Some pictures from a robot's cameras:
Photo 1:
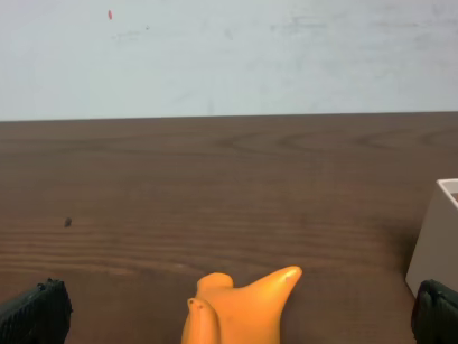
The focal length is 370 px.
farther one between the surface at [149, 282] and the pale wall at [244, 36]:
the pale wall at [244, 36]
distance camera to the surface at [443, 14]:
520 millimetres
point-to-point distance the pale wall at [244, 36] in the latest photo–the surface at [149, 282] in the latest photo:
388 millimetres
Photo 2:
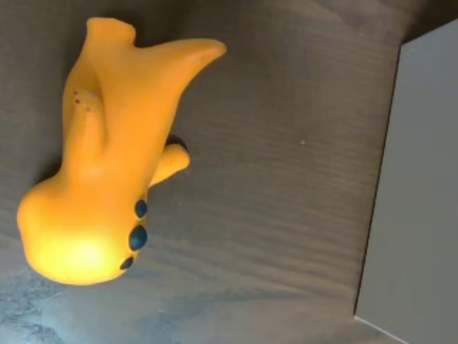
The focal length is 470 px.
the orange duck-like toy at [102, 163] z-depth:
217 millimetres
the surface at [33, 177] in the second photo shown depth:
270 millimetres
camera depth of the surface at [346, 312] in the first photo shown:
282 millimetres
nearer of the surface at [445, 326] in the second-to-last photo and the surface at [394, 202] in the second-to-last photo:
the surface at [445, 326] in the second-to-last photo
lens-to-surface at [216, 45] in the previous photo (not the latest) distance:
554 millimetres
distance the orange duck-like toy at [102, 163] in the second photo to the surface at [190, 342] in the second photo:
143 millimetres
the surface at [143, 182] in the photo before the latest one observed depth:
451 millimetres
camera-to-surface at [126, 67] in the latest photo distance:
227 millimetres
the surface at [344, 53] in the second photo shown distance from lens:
327 millimetres
